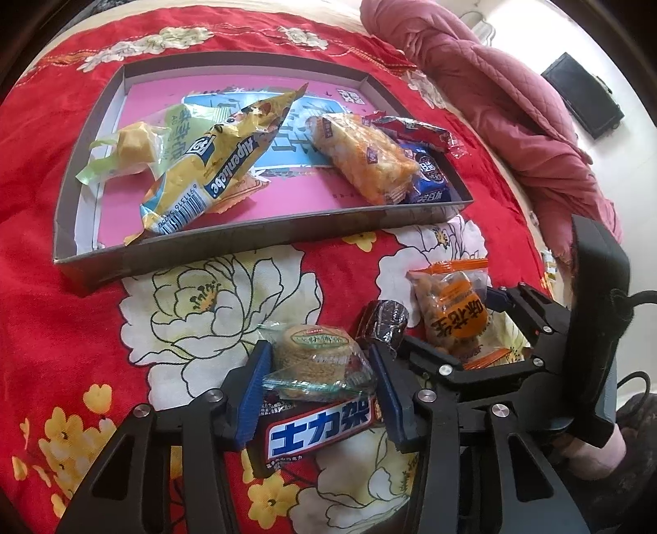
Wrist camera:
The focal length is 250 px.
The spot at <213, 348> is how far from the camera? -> 10.9 cm
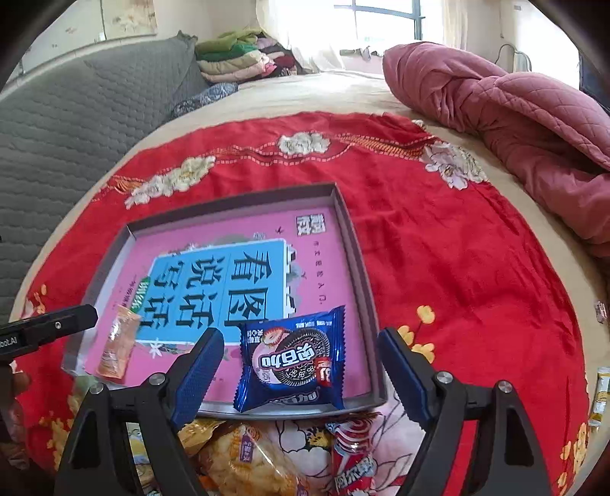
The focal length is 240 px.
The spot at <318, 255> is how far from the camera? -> 22.5 cm
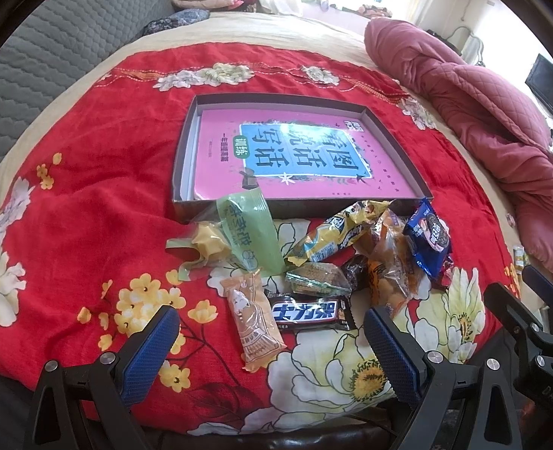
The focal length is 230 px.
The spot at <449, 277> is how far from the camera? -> 20.5 cm
